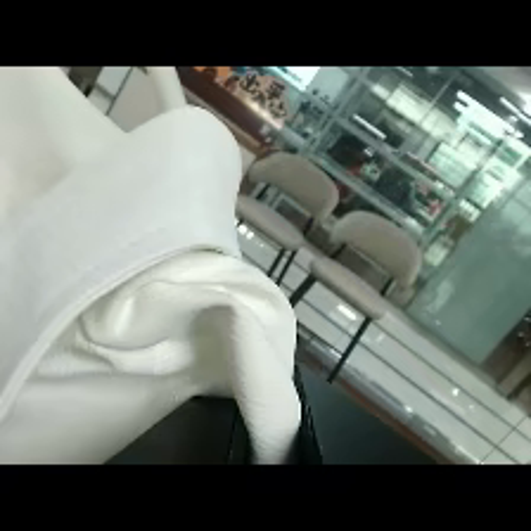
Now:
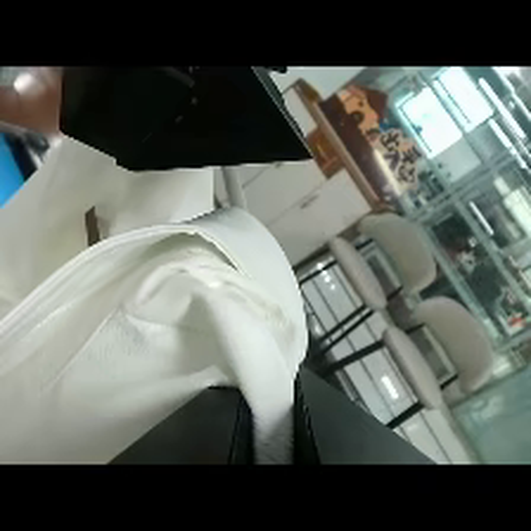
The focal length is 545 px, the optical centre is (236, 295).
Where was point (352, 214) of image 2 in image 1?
[240, 168]
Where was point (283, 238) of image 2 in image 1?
hidden
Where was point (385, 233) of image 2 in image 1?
[276, 174]
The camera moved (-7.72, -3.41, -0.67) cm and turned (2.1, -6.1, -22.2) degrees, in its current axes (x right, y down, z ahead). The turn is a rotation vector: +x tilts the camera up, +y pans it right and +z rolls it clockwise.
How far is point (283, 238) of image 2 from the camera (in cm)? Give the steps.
Same point in image 1: hidden, so can't triangulate
Depth ≈ 423.0 cm
